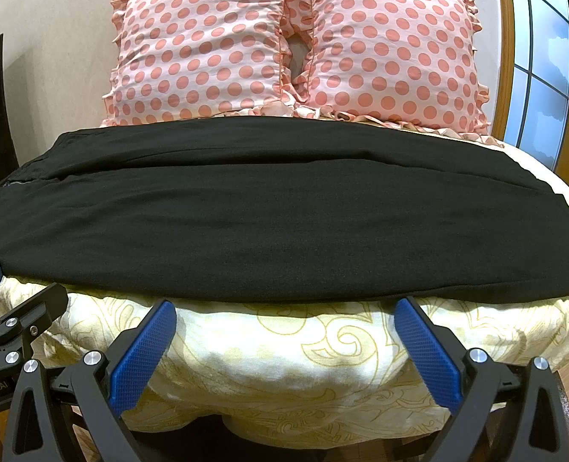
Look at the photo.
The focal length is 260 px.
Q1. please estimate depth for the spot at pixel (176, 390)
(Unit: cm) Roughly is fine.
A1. 10cm

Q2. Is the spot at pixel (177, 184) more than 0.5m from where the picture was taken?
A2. nope

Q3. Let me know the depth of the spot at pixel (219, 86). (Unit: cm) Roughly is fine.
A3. 44cm

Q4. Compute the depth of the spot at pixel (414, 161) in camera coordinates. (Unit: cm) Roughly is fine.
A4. 25cm

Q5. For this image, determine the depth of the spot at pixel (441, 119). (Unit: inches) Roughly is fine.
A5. 16in

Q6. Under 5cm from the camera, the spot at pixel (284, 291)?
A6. nope

